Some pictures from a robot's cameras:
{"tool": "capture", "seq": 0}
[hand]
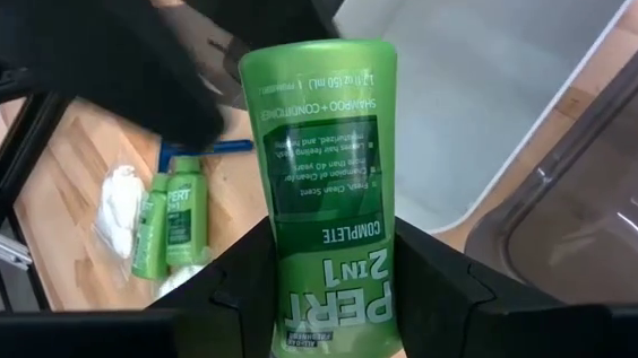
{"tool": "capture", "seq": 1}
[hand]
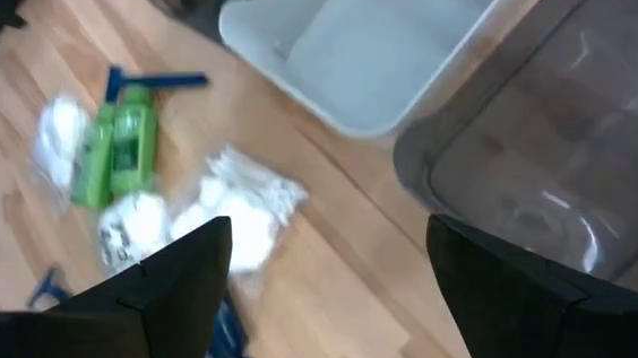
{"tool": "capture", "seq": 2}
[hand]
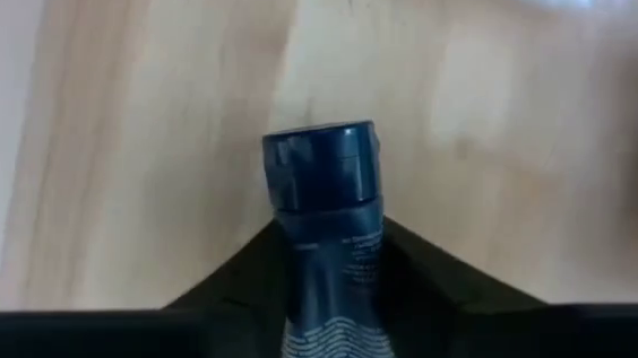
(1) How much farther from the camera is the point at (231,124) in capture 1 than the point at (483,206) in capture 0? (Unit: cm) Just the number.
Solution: 8.2
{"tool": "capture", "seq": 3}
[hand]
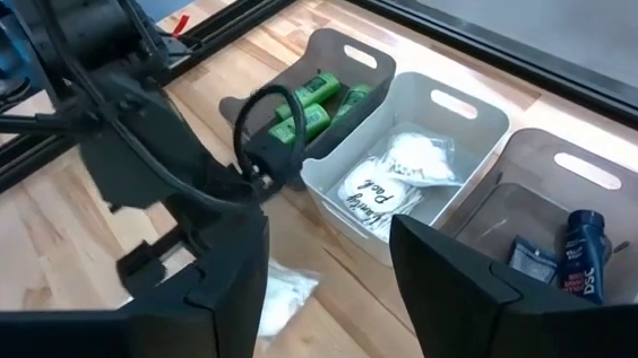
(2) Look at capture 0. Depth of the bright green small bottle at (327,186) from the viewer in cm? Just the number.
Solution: 8.1
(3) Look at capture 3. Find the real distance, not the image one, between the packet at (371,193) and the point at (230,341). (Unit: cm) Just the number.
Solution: 34.8
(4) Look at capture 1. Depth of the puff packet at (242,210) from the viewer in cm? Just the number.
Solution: 26.8
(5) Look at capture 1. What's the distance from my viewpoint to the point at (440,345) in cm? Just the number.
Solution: 23.8
